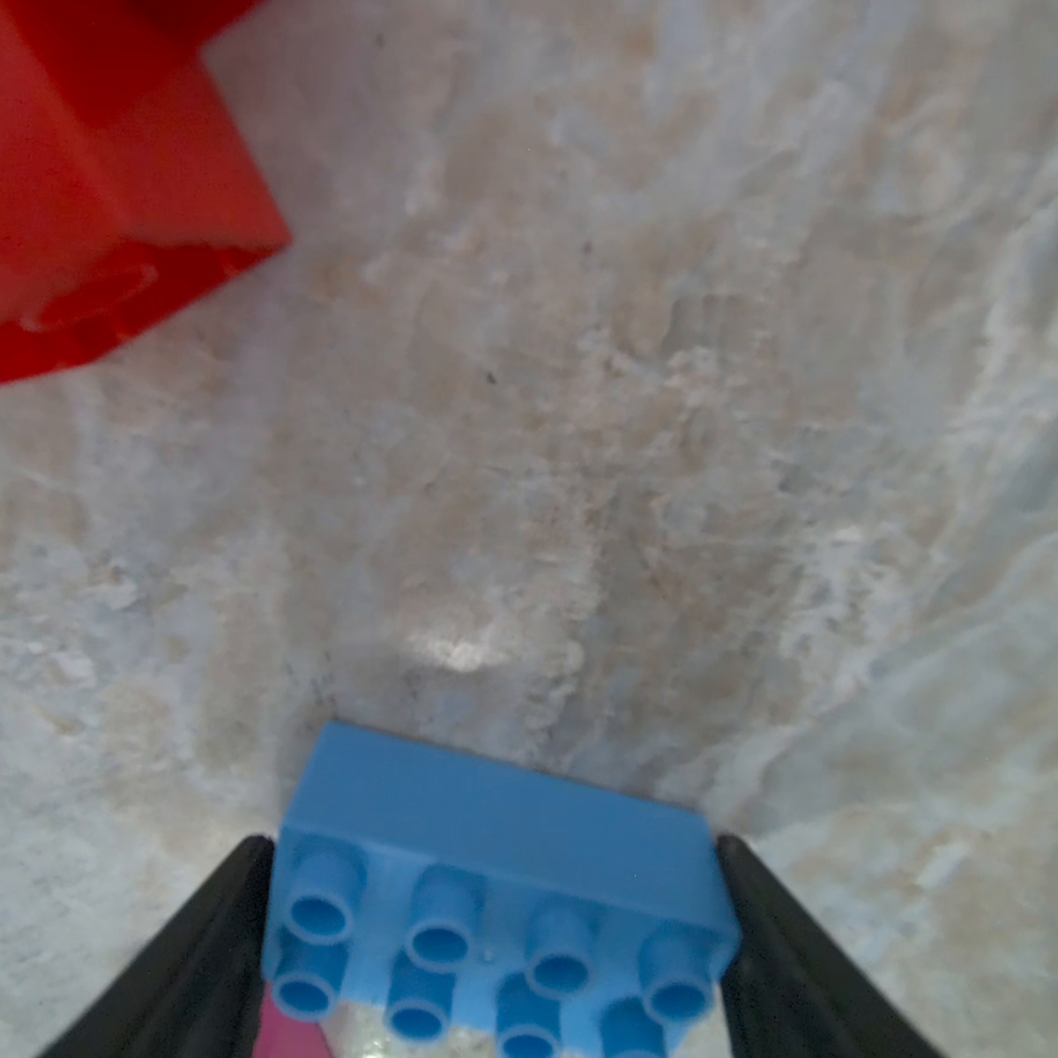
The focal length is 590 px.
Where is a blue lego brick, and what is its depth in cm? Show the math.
Position in the image: (483, 894)
Endpoints: (275, 860), (725, 970)
Size in the image = √((725 - 275)² + (970 - 860)²) = 463 px
True size ≈ 6.3 cm
Distance = focal length · true size / size in the image = 590 · 6.3 / 463 = 8.0 cm
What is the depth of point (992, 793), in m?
0.093
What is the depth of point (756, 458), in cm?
7.7
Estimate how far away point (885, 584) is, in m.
0.082
